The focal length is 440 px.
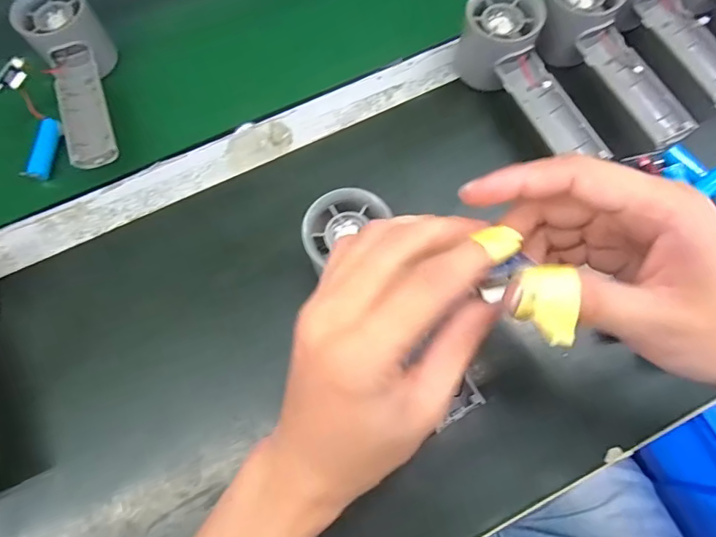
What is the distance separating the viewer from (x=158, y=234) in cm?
34.0

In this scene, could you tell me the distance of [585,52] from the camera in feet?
1.139

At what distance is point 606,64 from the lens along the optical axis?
34.6 centimetres

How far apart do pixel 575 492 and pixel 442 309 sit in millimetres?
388

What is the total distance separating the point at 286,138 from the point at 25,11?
22.7 centimetres

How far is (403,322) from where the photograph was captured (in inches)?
6.24

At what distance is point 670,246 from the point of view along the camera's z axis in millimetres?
166

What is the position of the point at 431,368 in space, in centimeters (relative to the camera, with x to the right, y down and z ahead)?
(3.0, 4.1, 18.0)

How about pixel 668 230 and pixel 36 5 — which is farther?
pixel 36 5

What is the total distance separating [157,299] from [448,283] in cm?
24.7

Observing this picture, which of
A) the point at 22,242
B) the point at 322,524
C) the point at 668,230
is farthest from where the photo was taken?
the point at 22,242

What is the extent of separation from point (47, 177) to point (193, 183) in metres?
0.120

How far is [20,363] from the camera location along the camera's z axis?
304mm

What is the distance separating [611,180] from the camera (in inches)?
6.62

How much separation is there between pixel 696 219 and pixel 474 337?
9.0 cm

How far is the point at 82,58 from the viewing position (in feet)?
1.177

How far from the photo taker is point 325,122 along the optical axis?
369 millimetres

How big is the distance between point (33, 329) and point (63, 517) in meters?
0.126

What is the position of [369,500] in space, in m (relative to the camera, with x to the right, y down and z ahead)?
(0.008, 0.163, 0.311)

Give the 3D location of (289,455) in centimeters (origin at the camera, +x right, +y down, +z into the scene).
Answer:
(-2.9, 7.9, 18.7)

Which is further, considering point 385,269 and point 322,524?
point 322,524

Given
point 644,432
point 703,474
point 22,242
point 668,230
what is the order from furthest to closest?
point 703,474, point 22,242, point 644,432, point 668,230

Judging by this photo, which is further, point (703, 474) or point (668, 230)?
point (703, 474)
